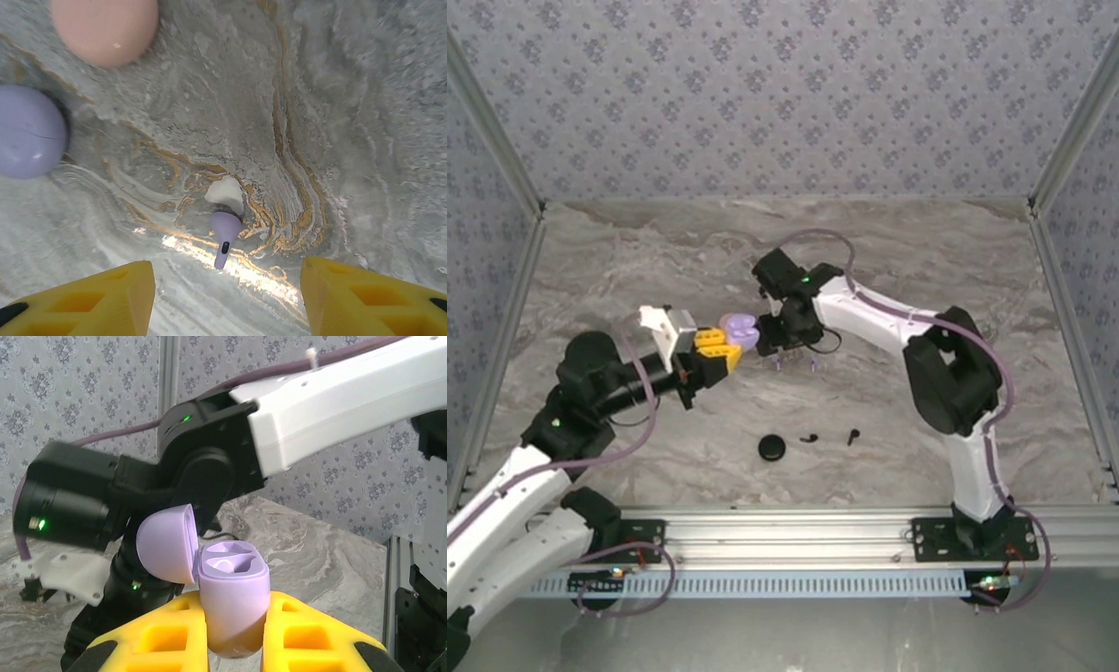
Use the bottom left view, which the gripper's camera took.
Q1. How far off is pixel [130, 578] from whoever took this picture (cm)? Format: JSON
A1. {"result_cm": 22.8}

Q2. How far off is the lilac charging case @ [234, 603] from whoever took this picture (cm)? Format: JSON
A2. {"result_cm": 7.3}

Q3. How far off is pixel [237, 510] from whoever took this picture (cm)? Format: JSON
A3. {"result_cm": 71.6}

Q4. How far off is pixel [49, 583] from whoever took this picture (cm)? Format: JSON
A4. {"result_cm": 24.3}

